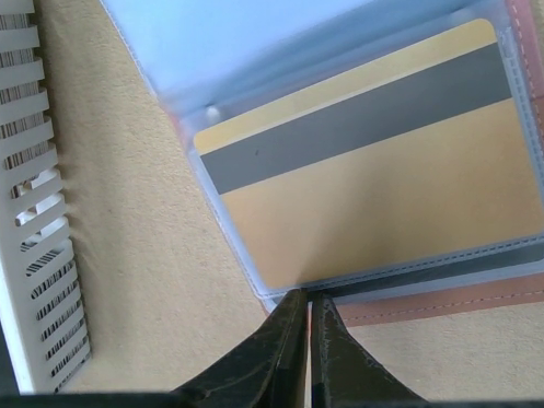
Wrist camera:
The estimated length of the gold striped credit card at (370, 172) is 3.3 in.
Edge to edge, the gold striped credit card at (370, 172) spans 2.1 in.
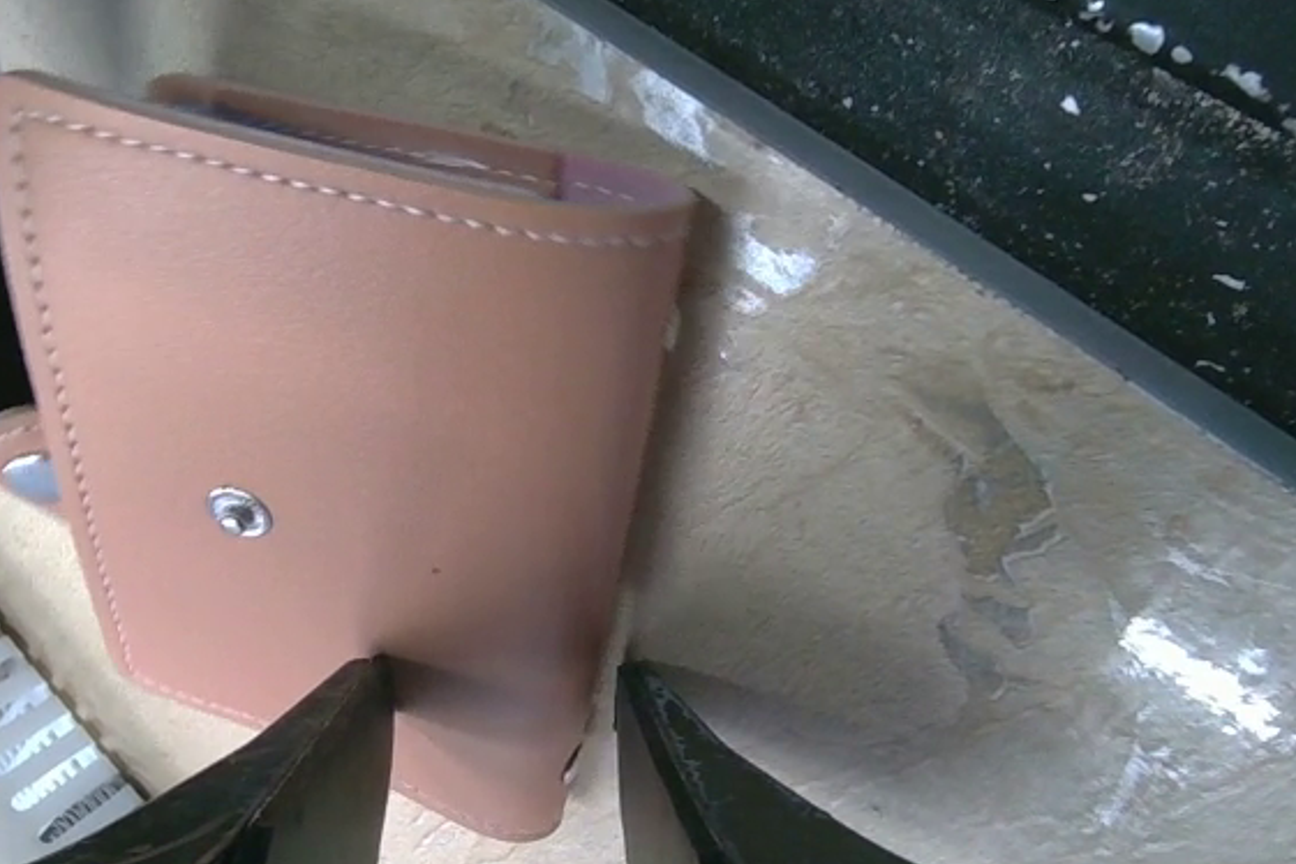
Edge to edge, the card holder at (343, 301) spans 3.1 in.
